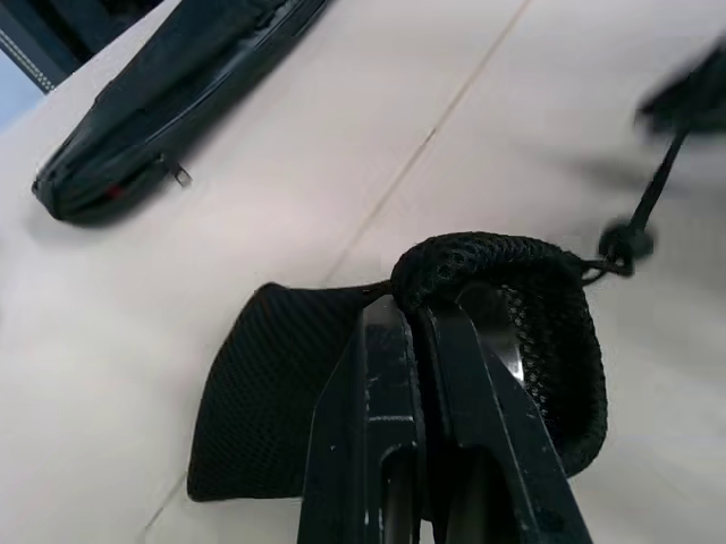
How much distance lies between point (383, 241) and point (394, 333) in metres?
0.15

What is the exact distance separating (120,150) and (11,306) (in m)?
0.12

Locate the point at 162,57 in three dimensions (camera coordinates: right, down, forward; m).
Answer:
(-0.149, -0.162, 0.328)

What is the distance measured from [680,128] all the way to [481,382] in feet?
0.51

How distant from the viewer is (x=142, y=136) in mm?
296

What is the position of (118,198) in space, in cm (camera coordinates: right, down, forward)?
(-16.2, -5.0, 29.2)

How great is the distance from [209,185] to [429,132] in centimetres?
14.1

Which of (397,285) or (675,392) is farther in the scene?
(675,392)

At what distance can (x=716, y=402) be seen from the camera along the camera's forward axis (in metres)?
0.14

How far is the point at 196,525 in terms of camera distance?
0.17m

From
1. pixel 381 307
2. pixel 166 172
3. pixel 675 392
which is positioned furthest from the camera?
pixel 166 172

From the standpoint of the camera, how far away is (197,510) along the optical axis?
17.3cm

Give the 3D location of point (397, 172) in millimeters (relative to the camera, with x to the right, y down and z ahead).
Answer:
(19, -56, 245)

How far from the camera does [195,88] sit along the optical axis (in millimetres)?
316

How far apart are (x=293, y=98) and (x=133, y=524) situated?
0.875 ft

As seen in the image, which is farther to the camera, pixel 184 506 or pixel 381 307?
pixel 184 506

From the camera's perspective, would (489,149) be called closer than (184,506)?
No

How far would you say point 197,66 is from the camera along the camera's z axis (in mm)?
322

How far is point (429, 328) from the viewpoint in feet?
0.24

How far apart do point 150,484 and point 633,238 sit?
217 millimetres

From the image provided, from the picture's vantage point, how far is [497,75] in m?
0.27

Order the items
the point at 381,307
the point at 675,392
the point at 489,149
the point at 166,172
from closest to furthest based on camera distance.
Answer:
the point at 381,307, the point at 675,392, the point at 489,149, the point at 166,172

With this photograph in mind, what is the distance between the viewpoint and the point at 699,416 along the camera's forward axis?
0.14 metres
